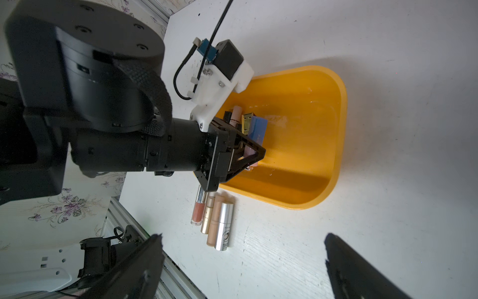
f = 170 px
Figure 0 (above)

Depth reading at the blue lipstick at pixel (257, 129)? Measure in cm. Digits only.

24.8

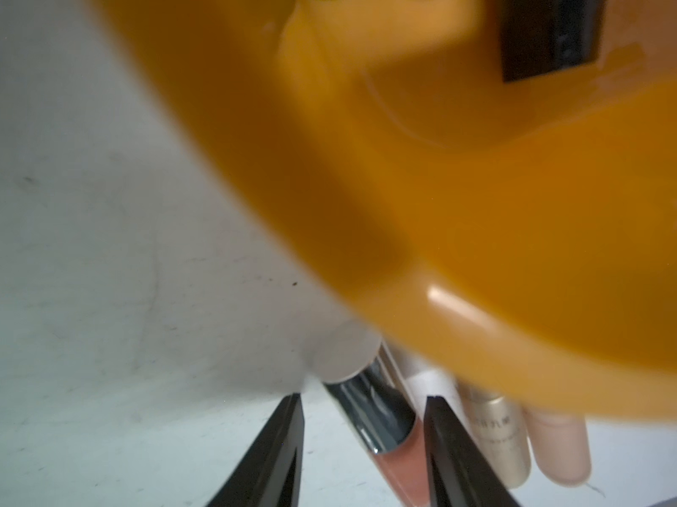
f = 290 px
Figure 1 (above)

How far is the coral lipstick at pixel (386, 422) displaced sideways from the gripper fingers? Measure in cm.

right 0.3

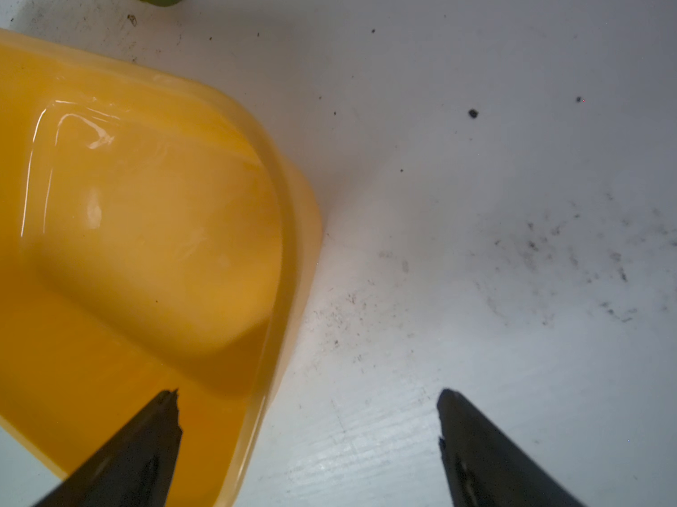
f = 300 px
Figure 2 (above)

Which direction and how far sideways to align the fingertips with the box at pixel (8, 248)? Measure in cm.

left 21.2

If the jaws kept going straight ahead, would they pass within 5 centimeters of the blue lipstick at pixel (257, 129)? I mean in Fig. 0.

Yes.

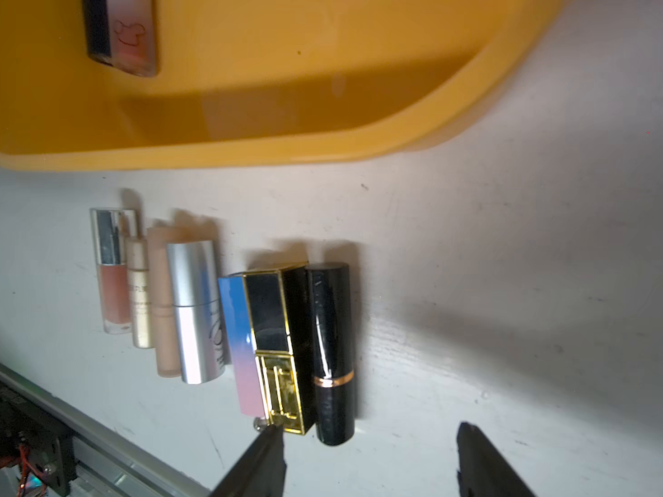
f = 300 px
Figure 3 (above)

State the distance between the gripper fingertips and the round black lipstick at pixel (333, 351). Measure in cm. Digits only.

4.5

